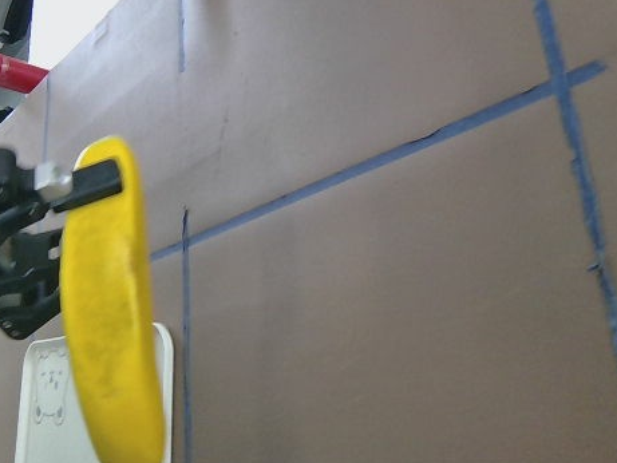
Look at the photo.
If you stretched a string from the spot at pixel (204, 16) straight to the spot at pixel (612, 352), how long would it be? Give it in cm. 53.8 centimeters
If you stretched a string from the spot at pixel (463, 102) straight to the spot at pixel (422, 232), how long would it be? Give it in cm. 9.4 centimeters
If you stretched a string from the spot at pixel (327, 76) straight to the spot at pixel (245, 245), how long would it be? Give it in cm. 17.1 centimeters
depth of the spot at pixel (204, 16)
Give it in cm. 68.6 centimeters
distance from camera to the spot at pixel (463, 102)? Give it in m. 0.430 meters
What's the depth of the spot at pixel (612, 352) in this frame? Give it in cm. 34.4 centimeters
